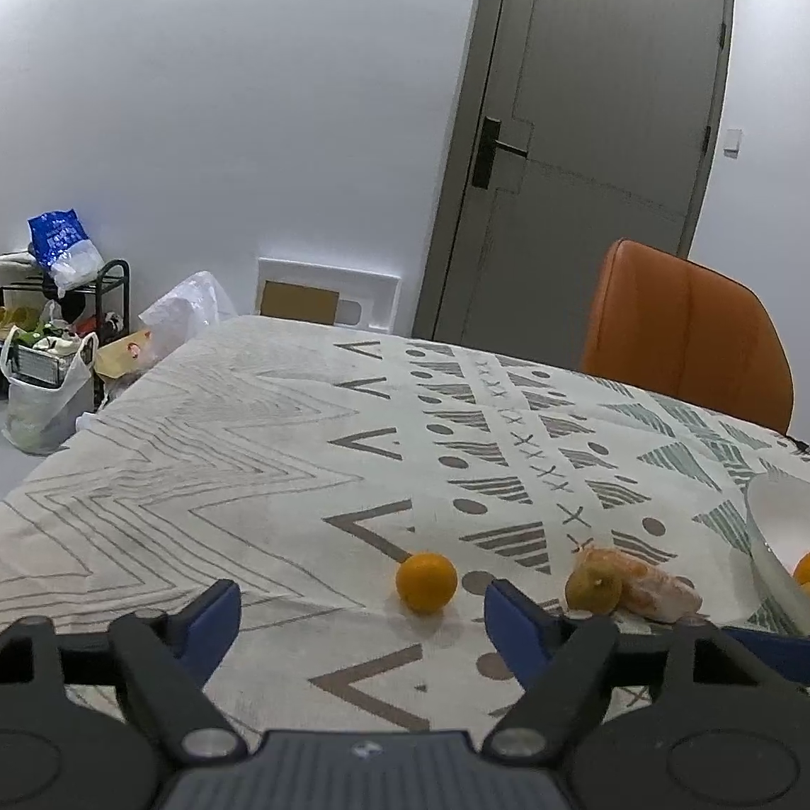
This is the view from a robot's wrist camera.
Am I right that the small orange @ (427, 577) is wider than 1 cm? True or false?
true

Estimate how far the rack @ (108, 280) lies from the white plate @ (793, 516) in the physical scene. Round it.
Around 188 cm, point to point.

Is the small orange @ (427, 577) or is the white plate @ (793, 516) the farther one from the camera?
It's the white plate.

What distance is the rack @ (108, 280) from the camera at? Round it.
Roughly 157 cm.

